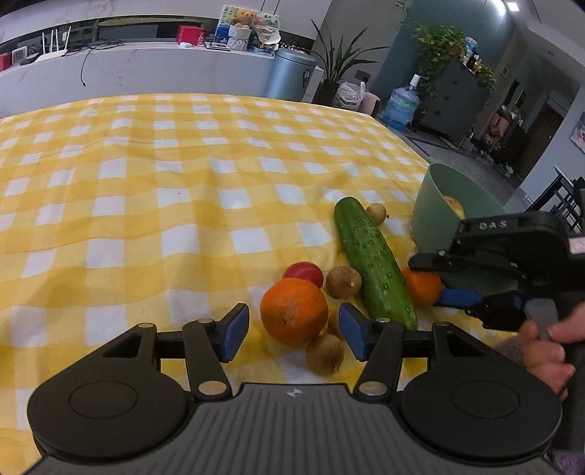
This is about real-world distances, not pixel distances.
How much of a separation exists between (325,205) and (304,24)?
1932 millimetres

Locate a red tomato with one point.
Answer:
[304,273]

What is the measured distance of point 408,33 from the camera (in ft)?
5.762

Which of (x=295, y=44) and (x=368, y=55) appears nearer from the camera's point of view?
(x=295, y=44)

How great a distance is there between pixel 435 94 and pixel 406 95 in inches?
18.85

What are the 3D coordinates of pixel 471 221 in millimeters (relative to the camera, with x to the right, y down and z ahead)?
(126, -16, 165)

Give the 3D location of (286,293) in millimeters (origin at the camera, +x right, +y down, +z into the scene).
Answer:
(-5, 30, 164)

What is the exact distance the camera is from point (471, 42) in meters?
1.864

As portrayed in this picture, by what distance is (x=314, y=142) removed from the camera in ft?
1.337

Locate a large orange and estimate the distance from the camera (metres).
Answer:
(293, 310), 0.158 metres

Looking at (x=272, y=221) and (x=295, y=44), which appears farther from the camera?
(x=295, y=44)

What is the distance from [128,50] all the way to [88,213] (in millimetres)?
1434

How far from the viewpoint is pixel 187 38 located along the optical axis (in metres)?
1.182

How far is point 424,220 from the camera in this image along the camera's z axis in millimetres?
270

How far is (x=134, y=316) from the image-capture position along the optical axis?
0.495 feet

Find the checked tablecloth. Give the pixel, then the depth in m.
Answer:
(146, 183), 0.232 m

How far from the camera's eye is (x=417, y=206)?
289 millimetres

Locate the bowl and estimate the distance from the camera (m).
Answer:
(435, 205), 0.248 m

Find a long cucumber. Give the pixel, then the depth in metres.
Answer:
[373, 261], 0.217 metres

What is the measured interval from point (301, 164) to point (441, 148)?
2831mm

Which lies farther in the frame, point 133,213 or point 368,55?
point 368,55

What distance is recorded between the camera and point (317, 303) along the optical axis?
0.165 meters
